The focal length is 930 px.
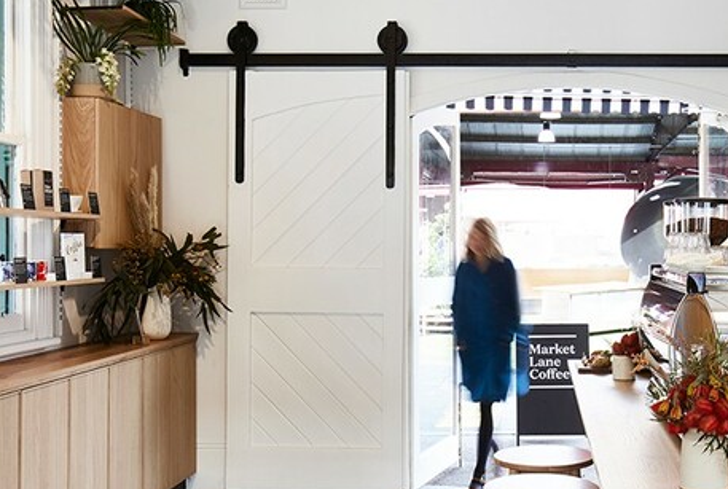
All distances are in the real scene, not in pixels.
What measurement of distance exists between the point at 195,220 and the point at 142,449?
1.38m

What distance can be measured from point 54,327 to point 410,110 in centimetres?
214

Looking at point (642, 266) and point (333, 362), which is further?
point (642, 266)

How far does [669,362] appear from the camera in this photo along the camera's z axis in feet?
9.82

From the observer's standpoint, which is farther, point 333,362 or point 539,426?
point 539,426

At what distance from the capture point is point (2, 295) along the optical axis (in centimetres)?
426

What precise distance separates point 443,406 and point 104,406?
2.44 meters

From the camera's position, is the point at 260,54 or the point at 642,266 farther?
the point at 642,266

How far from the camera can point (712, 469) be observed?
206cm

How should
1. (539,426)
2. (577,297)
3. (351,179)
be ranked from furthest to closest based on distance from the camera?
1. (577,297)
2. (539,426)
3. (351,179)

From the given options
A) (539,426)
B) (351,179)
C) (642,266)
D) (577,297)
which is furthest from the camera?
(642,266)

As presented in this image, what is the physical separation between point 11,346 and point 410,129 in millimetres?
2297

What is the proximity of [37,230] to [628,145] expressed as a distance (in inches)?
377

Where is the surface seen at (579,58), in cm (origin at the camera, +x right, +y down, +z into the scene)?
(119, -104, 504)

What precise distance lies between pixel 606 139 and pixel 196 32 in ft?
26.4

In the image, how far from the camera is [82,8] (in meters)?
4.65

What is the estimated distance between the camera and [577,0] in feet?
16.6

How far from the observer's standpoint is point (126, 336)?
16.3ft

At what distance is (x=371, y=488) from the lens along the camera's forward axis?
17.1ft

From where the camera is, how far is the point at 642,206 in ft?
39.5

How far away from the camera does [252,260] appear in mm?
5349

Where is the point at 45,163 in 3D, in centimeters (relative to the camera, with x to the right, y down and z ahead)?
(-142, -37, 444)

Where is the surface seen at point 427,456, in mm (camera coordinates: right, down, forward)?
(384, 1256, 5519)
